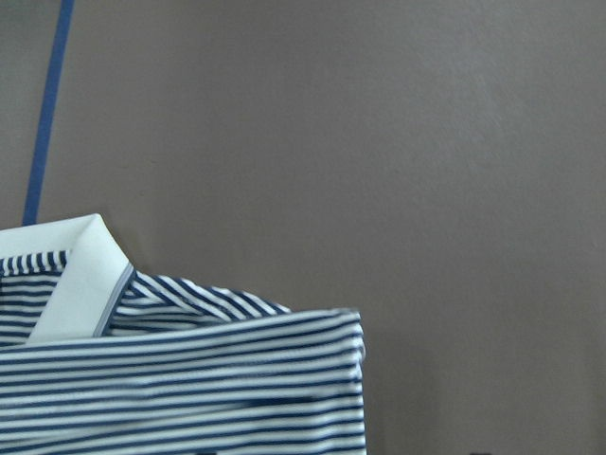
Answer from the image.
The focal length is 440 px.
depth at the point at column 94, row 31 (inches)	11.4
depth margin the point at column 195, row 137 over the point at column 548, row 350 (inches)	1.9
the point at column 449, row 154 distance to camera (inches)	9.5
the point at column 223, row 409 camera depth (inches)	8.9
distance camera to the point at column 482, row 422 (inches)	8.5
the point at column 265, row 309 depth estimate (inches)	9.2
